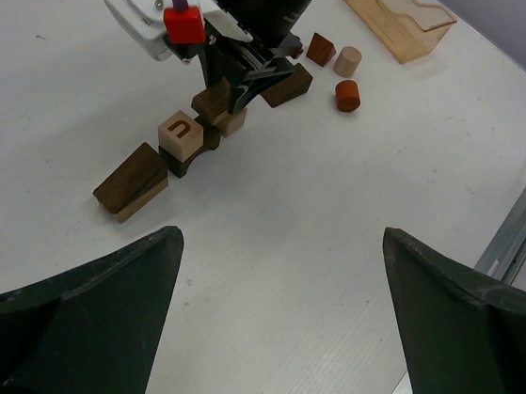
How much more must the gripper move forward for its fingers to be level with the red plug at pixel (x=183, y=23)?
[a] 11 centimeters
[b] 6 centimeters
[a] 11 centimeters
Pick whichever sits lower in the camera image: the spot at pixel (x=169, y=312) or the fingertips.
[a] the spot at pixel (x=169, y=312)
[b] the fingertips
[a] the spot at pixel (x=169, y=312)
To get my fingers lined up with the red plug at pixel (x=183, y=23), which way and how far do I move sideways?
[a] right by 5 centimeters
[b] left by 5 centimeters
[b] left by 5 centimeters
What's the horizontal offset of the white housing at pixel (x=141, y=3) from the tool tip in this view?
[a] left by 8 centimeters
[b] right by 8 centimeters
[a] left by 8 centimeters
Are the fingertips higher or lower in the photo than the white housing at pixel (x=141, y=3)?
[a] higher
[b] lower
[b] lower
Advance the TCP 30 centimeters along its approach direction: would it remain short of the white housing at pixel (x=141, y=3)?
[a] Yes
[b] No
[b] No
